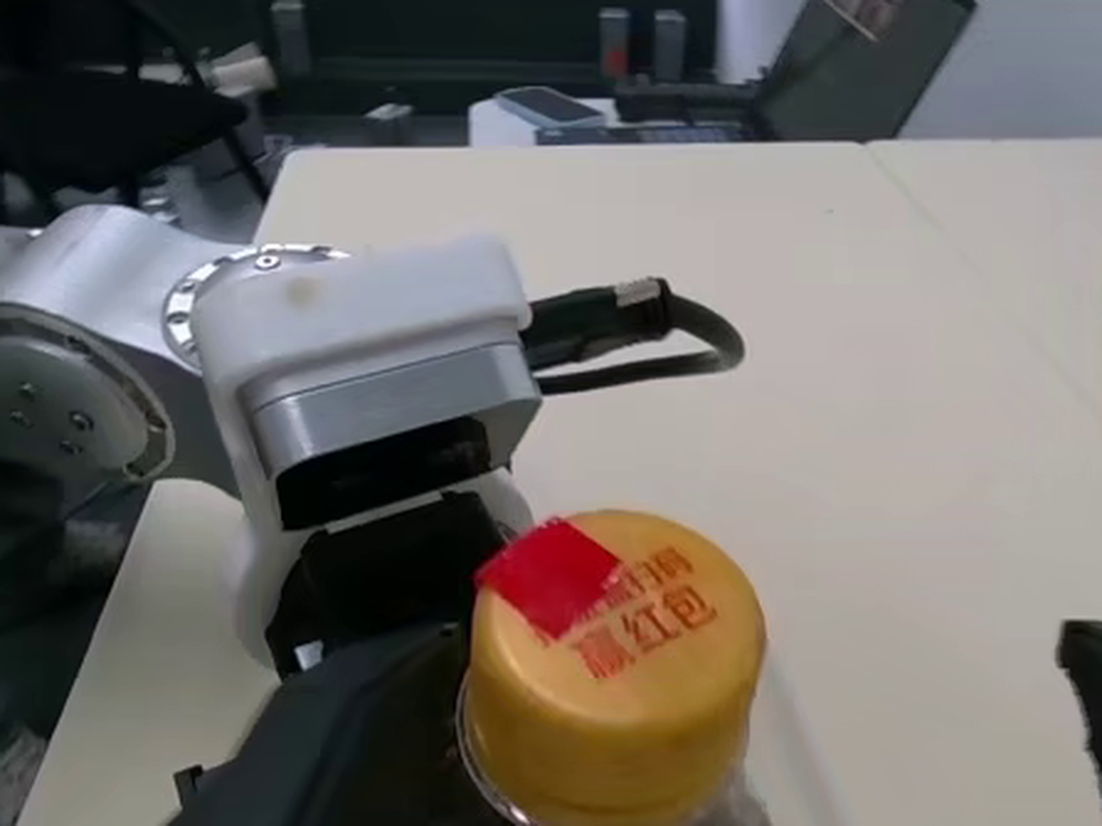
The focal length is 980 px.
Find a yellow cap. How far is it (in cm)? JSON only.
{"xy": [607, 731], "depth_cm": 8.6}
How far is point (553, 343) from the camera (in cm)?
18.0
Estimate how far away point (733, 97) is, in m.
1.026
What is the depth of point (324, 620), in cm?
17.7
